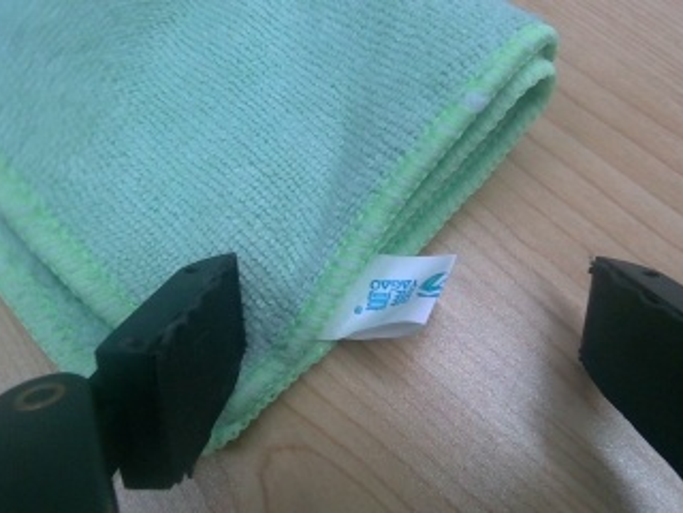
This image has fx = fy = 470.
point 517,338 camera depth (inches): 4.0
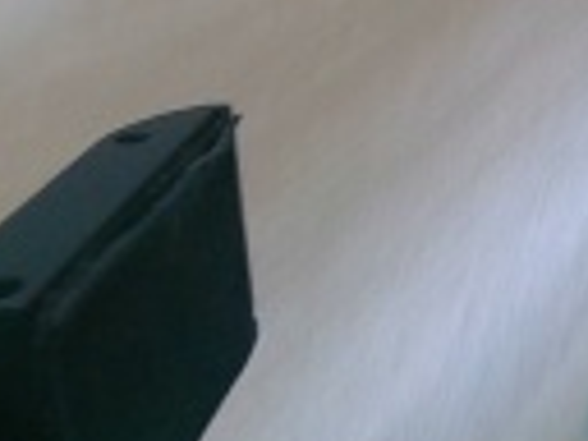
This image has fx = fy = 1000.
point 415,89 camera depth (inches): 7.0
